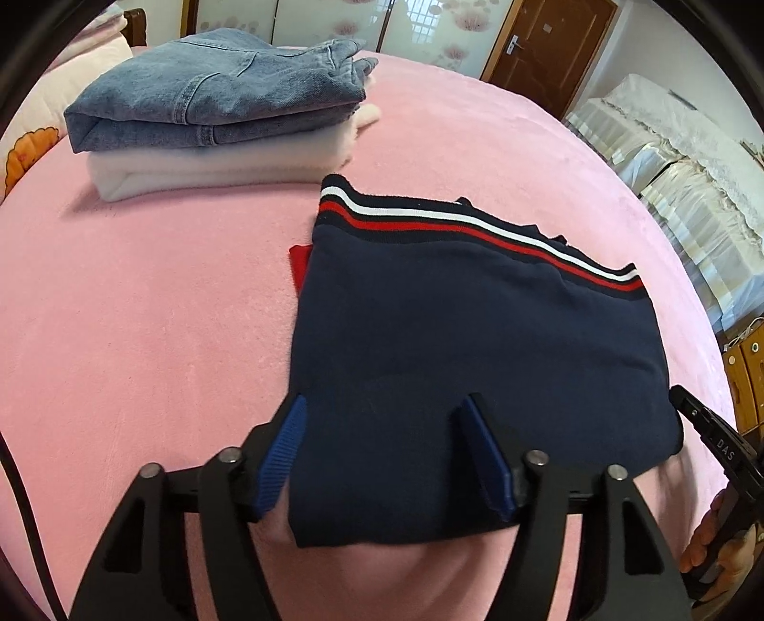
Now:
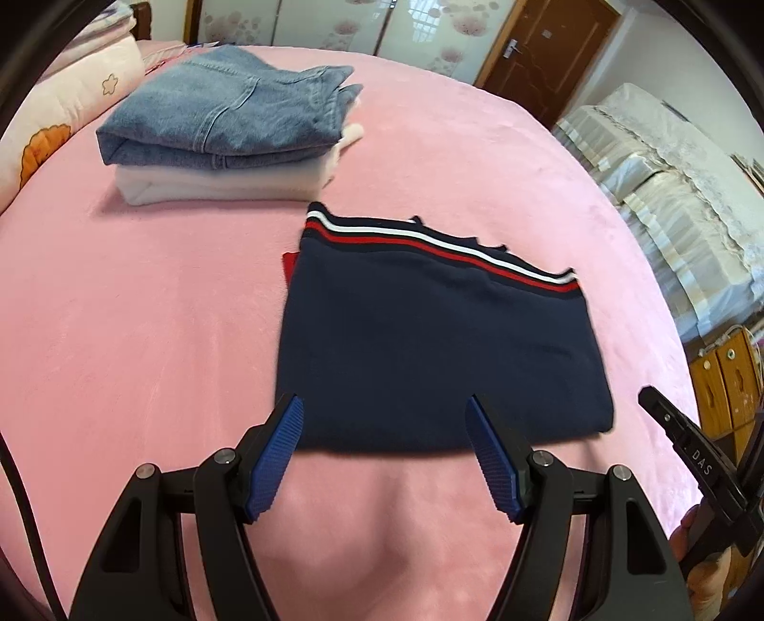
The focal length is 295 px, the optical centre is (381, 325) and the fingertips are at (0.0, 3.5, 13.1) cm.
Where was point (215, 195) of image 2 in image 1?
[203, 181]
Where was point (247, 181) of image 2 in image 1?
[242, 160]
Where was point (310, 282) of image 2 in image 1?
[328, 286]
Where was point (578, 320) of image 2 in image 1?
[647, 324]
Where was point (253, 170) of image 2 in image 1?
[249, 145]
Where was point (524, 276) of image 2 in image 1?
[588, 273]
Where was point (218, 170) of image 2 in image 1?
[206, 148]
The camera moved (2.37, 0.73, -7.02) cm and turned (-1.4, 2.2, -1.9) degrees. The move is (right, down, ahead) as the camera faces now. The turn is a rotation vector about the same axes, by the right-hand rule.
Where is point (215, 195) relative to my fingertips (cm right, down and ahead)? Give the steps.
Match in image 1: (203, 181)
Lens distortion: too large to triangulate
Depth ≈ 24.5 cm
Right of the camera ≈ -17.0 cm
Down from the camera ≈ -13.2 cm
From the fingertips = (right, down, depth) - fingertips = (-17.0, -13.2, 24.5) - (0.0, 3.5, 13.1) = (-17.0, -16.7, 11.4) cm
Between the fingers? no
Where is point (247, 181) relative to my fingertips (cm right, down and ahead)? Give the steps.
Match in image 1: (242, 160)
Lens distortion: too large to triangulate
Depth ≈ 24.2 cm
Right of the camera ≈ -13.2 cm
Down from the camera ≈ -14.1 cm
From the fingertips = (right, down, depth) - fingertips = (-13.2, -14.1, 24.2) - (0.0, 3.5, 13.1) = (-13.2, -17.6, 11.1) cm
Between the fingers? no
